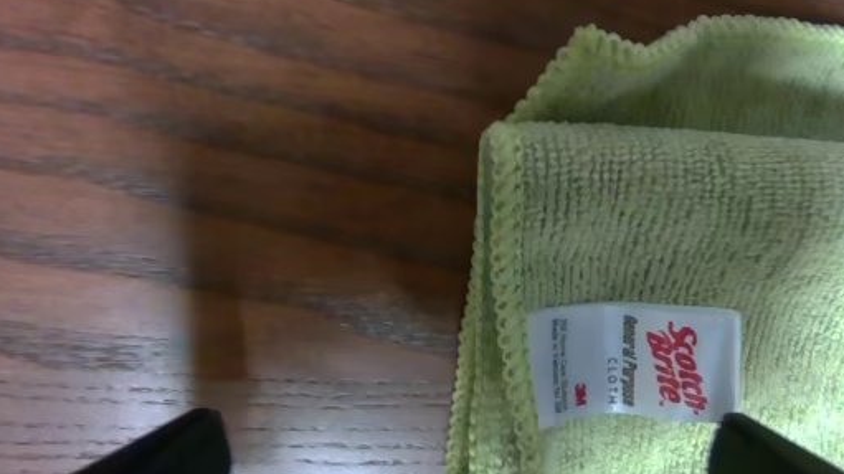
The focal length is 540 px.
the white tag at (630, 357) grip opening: 21 mm.
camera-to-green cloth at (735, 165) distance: 95 mm.
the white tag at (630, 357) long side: 38 mm.
